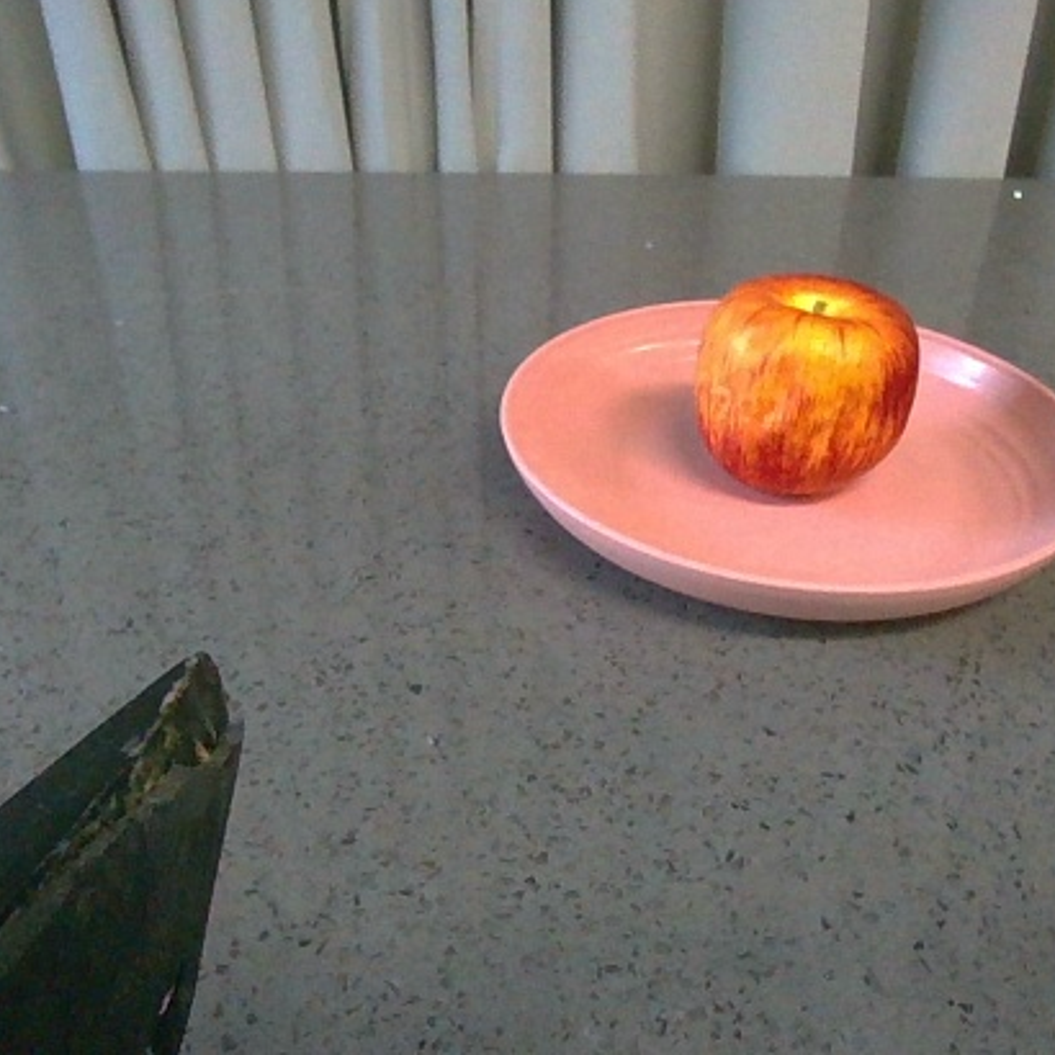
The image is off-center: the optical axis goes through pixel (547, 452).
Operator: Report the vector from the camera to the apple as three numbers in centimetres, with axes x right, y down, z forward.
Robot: 7.7, -2.7, 30.0
